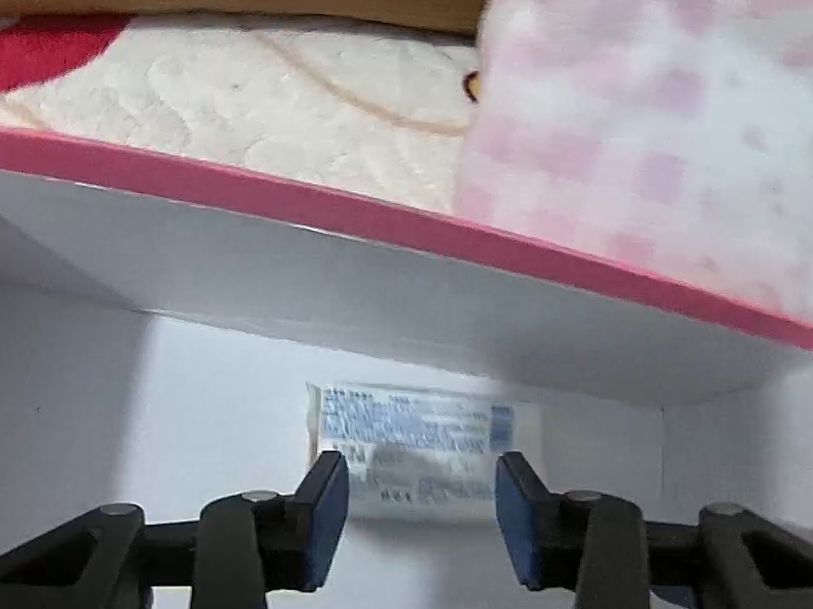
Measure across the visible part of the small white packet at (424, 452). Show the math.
True size: about 4.5 cm
Edges: (421, 520), (427, 390)
Size in pixels = sqrt((427 - 421)^2 + (520 - 390)^2) = 130 px
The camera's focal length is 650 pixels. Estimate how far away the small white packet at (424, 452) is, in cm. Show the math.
Depth = focal length * true size / size in pixels = 650 * 4.5 / 130 = 22.5 cm
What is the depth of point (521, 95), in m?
0.18
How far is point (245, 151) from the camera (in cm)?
22.5
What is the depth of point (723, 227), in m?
0.18
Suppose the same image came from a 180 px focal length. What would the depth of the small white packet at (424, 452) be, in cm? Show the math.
Depth = focal length * true size / size in pixels = 180 * 4.5 / 130 = 6.2 cm
